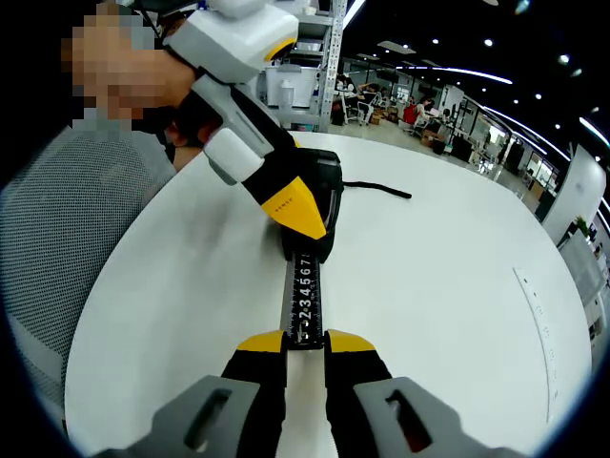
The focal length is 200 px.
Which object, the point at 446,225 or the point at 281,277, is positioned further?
the point at 446,225

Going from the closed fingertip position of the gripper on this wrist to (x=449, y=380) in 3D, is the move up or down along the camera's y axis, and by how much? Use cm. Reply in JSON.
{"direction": "down", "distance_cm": 5.6}

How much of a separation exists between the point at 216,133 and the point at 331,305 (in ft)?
0.466

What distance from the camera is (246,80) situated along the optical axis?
113 millimetres

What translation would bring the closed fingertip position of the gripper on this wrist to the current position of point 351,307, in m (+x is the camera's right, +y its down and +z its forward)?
(0.030, -0.004, 0.026)

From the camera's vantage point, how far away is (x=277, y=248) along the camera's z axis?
189mm

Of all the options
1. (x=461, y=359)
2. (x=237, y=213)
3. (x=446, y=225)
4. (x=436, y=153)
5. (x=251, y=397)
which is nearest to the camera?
(x=251, y=397)

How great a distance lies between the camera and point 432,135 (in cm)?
328.6

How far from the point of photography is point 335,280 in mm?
170

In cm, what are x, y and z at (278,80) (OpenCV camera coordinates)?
(-15.9, -82.3, 83.4)

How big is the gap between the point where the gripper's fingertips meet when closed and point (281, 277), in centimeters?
5.6

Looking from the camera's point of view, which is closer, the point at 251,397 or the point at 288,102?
the point at 251,397

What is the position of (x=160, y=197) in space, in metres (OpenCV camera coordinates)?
(-0.217, -0.055, 0.234)

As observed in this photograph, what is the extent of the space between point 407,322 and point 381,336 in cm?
2.8

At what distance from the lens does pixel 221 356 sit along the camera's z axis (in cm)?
11.2

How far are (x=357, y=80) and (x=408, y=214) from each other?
545.6 centimetres

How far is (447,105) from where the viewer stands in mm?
3546

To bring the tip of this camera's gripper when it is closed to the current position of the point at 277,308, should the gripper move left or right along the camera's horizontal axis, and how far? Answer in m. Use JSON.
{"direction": "left", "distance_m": 0.028}

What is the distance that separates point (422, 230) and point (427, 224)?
21 millimetres

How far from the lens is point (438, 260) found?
0.197m

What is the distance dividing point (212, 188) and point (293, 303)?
20.8 cm

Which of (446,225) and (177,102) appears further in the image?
(446,225)

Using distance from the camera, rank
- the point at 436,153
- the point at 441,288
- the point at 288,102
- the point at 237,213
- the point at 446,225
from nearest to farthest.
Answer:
1. the point at 441,288
2. the point at 237,213
3. the point at 446,225
4. the point at 288,102
5. the point at 436,153

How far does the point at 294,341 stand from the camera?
112mm

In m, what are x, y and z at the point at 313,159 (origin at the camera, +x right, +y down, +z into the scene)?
(0.003, -0.055, 0.139)

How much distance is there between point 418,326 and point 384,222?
132 mm

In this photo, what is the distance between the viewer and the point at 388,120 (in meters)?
4.333
